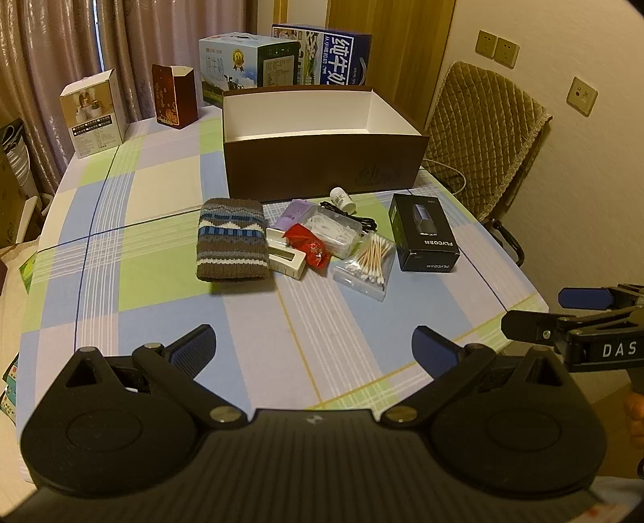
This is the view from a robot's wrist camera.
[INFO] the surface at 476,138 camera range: 83.9 centimetres
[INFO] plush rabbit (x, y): Not in the image
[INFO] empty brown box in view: Yes
